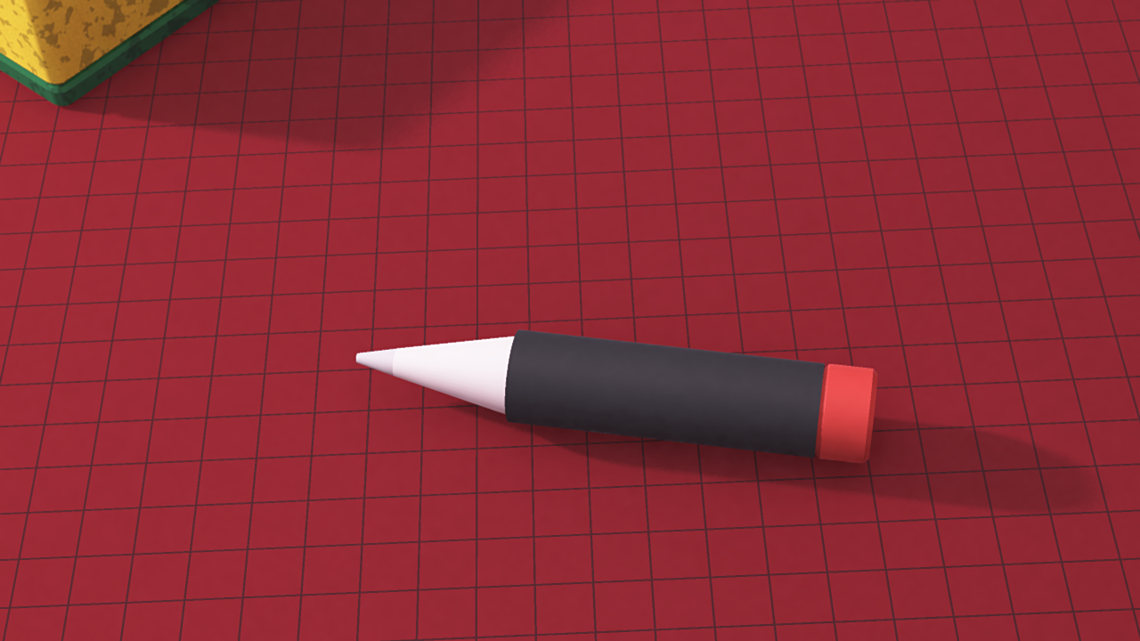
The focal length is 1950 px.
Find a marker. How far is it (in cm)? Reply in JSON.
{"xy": [653, 391], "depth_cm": 37.8}
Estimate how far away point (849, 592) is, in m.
0.365
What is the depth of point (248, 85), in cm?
46.6
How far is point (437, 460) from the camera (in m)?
0.389
